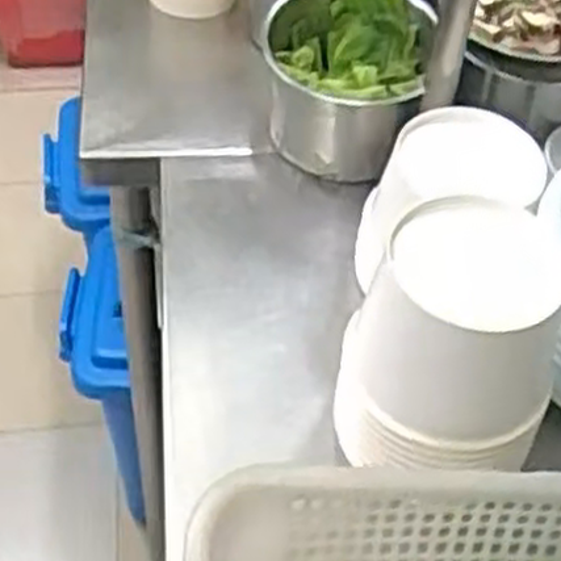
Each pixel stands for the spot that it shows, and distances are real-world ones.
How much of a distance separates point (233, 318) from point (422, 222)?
0.747ft

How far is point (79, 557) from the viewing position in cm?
145.1

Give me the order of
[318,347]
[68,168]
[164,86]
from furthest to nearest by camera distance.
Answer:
[68,168] → [164,86] → [318,347]

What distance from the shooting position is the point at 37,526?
1.476 meters

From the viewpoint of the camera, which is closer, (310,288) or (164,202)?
(310,288)

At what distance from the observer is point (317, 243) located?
80.6 cm

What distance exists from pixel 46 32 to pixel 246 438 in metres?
1.631

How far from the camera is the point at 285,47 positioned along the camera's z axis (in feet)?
2.902

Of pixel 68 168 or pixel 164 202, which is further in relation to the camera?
pixel 68 168

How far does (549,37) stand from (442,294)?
12.99 inches

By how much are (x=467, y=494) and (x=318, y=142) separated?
360mm

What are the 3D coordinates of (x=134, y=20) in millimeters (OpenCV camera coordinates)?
(-138, -246, 965)

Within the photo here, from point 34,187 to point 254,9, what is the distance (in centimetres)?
95.1

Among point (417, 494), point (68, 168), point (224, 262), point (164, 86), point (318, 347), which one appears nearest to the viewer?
point (417, 494)

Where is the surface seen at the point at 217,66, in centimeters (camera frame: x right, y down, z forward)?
(-6.1, -20.5, 97.9)

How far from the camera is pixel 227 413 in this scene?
29.52 inches

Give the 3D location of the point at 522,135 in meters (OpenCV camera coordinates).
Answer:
(0.179, -0.107, 0.751)

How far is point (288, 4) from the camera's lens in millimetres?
840

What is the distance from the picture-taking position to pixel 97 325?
123.0 centimetres

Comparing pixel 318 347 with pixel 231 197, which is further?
pixel 231 197

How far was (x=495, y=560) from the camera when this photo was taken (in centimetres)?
59.9

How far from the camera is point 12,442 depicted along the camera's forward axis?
5.067 feet

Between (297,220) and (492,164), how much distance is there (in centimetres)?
16.3
